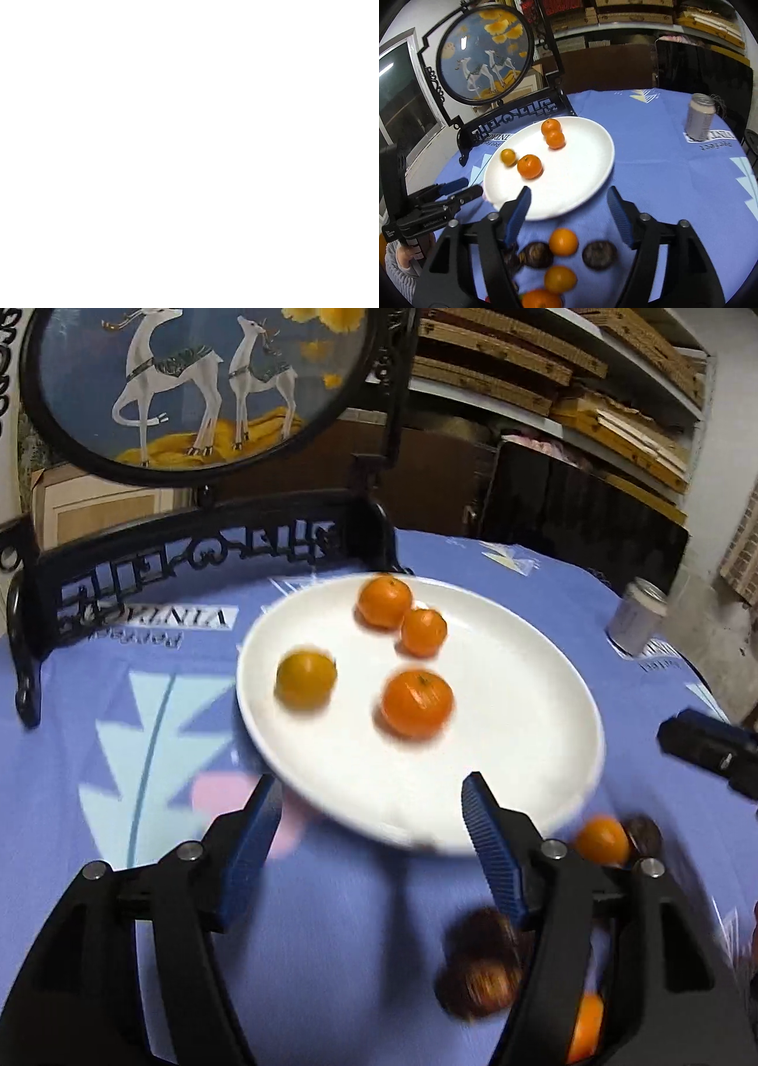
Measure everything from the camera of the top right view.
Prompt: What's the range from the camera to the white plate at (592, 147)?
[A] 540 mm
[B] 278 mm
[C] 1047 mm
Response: B

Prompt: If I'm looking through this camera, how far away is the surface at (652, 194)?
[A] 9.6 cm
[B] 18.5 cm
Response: B

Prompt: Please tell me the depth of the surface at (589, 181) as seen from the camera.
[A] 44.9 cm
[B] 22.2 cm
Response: B

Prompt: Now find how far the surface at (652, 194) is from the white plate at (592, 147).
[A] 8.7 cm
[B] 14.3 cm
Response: B

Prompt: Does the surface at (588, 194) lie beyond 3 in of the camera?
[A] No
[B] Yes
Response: B

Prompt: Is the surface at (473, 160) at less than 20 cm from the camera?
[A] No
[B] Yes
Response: A

